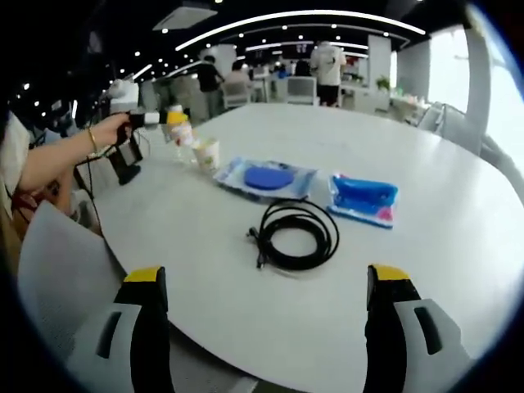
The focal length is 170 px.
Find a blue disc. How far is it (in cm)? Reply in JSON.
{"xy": [259, 178], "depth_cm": 36.3}
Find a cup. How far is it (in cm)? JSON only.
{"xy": [206, 151], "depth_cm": 38.3}
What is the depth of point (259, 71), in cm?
300.8
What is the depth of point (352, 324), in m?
0.140
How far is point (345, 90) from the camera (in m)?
2.401
